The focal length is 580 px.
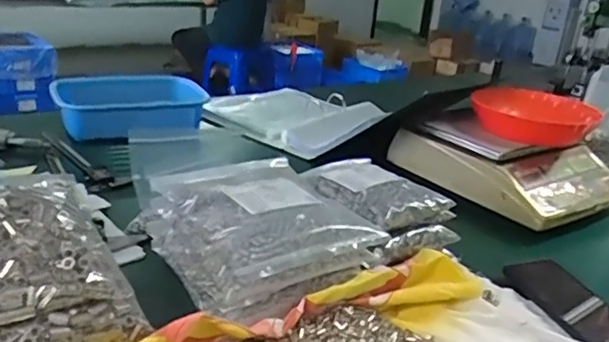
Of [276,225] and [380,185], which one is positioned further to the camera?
[380,185]

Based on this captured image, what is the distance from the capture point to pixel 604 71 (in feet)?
3.129

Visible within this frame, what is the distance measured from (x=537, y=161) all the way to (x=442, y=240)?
295 mm

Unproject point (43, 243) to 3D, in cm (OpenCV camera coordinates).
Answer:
(-20.8, 5.8, 46.0)

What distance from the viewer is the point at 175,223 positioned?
66.3 cm

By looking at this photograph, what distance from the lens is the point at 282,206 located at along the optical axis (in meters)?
0.622

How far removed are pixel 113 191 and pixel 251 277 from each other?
0.441m

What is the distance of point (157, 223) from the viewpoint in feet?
2.265

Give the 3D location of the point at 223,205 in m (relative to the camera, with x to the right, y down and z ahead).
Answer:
(-0.088, 0.037, 0.624)

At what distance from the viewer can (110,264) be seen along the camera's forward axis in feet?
1.668

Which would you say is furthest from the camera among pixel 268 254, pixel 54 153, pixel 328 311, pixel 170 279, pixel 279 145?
pixel 279 145

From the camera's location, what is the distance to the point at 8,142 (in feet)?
3.249

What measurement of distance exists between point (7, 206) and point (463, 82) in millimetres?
1740

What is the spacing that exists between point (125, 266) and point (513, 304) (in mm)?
475

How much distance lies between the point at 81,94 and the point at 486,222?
841 millimetres

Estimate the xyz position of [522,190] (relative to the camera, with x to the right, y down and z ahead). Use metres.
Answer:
(0.333, 0.029, 0.879)

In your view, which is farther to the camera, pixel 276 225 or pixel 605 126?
pixel 605 126

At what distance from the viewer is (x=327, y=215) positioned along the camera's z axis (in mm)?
646

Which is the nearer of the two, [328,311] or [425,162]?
[328,311]

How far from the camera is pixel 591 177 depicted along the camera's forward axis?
38.66 inches

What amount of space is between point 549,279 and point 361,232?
28.2 centimetres

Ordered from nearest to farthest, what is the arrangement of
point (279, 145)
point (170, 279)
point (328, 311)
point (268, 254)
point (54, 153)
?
point (268, 254) → point (328, 311) → point (170, 279) → point (54, 153) → point (279, 145)

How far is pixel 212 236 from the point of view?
59.8 cm
